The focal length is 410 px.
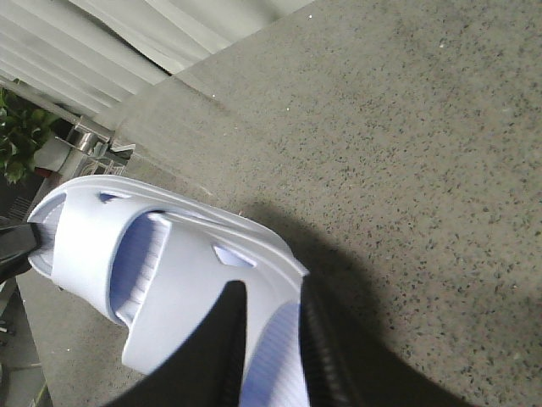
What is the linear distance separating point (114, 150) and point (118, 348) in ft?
2.23

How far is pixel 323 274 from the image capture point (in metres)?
0.31

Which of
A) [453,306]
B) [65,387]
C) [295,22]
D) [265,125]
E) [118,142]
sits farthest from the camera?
[118,142]

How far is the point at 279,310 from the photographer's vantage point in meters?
0.23

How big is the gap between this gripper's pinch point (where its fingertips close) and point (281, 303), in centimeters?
11.3

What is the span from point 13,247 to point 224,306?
32.3 cm

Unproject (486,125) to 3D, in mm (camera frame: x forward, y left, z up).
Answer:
(264, -134, 44)

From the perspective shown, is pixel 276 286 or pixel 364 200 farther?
pixel 364 200

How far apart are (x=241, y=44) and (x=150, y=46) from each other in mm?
269

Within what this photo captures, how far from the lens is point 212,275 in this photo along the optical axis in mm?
242

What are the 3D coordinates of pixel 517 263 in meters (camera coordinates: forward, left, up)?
(0.213, -0.124, -0.035)

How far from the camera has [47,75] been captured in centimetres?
135.1

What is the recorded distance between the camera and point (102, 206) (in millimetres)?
284

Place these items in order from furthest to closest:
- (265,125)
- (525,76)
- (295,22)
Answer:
(295,22)
(265,125)
(525,76)

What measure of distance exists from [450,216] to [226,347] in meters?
0.21

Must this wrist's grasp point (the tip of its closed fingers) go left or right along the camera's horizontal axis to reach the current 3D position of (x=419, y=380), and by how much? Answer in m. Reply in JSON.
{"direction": "right", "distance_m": 0.022}

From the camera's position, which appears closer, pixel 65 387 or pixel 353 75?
pixel 353 75

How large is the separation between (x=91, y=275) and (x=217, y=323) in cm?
20.9

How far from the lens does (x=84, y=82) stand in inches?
51.41

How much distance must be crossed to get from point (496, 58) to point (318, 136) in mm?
163

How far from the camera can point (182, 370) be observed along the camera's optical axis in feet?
0.23

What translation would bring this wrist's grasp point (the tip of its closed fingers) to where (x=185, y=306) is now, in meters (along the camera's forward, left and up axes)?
(0.119, 0.051, -0.031)

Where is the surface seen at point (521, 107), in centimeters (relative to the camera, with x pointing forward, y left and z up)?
(25.1, -14.8, 5.3)

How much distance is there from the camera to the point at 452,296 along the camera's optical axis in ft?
0.76

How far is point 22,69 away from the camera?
136.4 centimetres

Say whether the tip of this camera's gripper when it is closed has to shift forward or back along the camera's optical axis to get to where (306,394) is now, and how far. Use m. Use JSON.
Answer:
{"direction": "forward", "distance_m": 0.091}
